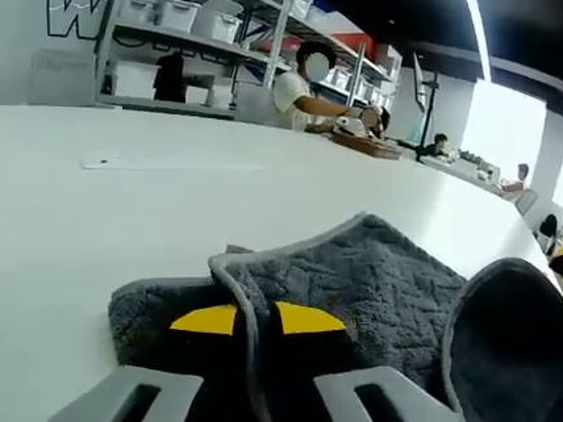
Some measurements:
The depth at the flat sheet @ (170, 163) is 366 millimetres.
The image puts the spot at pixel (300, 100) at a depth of 1379 millimetres.
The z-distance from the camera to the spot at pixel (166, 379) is 62 millimetres.
